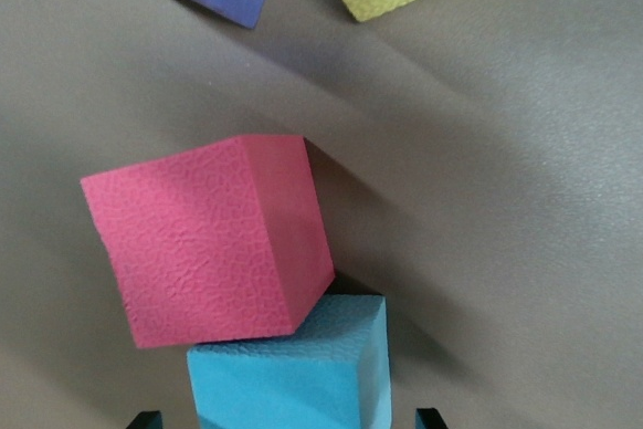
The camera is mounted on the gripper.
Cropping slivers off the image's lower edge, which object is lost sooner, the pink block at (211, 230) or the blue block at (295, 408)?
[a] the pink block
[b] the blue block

b

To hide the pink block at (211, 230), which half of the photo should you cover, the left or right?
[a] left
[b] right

a

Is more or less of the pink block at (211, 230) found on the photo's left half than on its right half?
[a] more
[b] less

a

